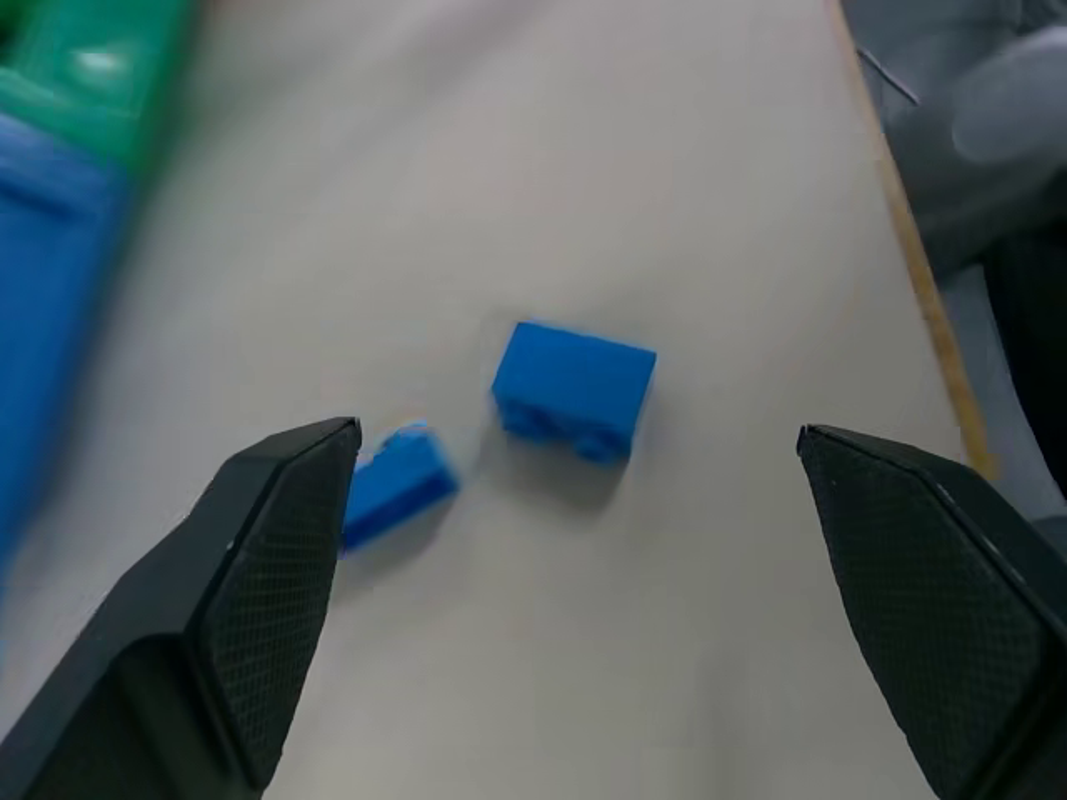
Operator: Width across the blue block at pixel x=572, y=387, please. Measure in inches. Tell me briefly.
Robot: Roughly 1.3 in.
